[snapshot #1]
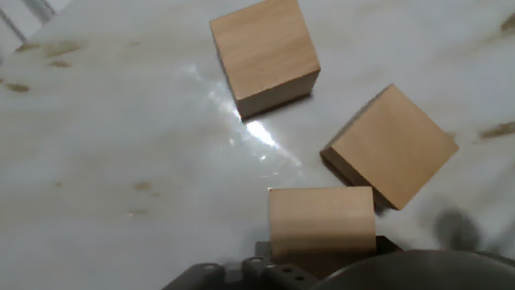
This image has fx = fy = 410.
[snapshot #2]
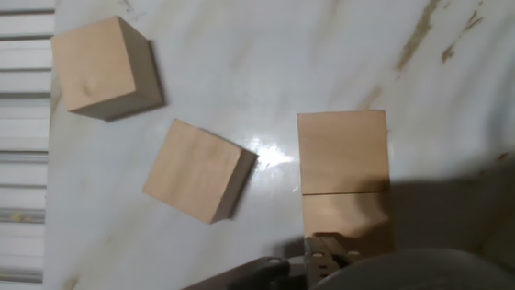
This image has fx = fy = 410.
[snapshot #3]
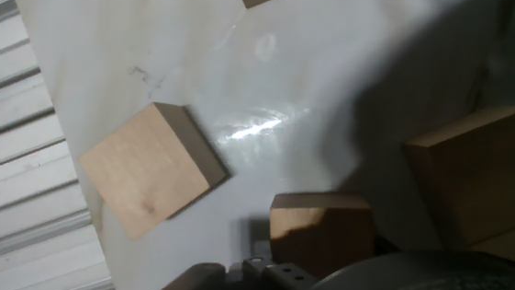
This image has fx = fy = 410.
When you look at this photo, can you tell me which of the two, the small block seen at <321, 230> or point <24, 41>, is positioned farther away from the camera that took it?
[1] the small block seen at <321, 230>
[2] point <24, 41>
[2]
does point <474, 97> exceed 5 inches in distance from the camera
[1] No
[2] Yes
[2]
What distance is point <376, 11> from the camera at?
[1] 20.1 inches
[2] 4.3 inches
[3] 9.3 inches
[3]
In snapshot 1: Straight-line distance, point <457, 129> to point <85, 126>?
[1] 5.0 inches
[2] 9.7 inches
[2]
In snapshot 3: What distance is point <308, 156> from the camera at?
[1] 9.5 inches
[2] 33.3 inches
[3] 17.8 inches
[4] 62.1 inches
[1]
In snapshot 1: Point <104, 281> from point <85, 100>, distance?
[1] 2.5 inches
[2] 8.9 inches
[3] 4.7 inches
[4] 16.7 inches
[3]
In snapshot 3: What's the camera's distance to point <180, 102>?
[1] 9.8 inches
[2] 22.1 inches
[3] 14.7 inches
[1]
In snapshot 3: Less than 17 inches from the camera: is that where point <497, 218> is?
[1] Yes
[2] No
[1]
